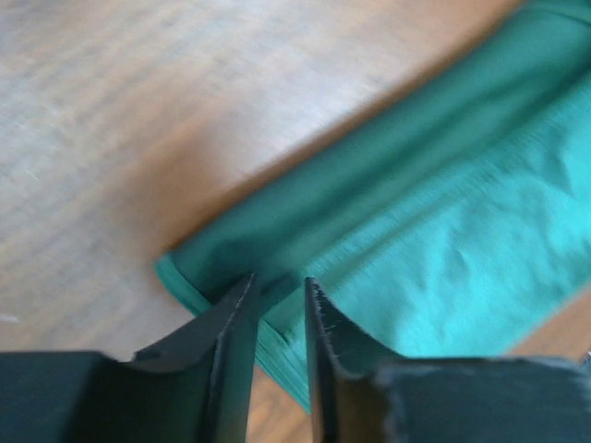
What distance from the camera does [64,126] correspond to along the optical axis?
11.9 centimetres

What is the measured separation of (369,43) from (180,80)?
0.249 ft

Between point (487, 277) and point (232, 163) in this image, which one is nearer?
point (232, 163)

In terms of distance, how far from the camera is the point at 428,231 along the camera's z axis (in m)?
0.18

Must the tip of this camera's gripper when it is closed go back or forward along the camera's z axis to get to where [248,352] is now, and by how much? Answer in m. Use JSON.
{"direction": "back", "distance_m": 0.025}

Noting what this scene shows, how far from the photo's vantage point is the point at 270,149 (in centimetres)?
14.5

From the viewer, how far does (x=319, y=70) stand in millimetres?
141

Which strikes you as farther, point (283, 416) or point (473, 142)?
point (283, 416)

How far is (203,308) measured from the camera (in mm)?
151

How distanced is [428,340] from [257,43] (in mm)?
173

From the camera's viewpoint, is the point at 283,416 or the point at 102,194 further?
the point at 283,416

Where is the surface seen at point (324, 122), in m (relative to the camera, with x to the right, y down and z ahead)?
(0.010, -0.042, 0.149)

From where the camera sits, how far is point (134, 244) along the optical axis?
0.458ft

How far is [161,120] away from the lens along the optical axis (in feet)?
0.42

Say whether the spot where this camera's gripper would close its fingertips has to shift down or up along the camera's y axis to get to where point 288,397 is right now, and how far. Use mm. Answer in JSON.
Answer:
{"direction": "down", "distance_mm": 68}

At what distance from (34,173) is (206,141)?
58 millimetres

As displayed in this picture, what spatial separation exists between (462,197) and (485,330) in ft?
0.30

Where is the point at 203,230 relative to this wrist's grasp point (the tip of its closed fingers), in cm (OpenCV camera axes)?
(-3.1, -2.2, -0.3)

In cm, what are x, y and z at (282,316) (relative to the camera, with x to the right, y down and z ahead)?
(-0.9, 4.3, 17.1)

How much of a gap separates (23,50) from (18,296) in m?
0.09

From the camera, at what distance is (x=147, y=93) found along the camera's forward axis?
0.407 feet

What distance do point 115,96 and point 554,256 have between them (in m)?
0.25

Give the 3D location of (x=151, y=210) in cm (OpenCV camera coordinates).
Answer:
(-5.7, -0.5, 13.7)

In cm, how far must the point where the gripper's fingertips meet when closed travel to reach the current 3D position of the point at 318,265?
2.7

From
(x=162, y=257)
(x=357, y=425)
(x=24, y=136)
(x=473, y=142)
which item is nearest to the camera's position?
(x=357, y=425)

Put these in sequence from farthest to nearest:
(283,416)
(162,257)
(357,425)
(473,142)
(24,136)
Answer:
(283,416) → (473,142) → (162,257) → (24,136) → (357,425)

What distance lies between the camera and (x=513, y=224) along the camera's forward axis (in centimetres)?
20.0
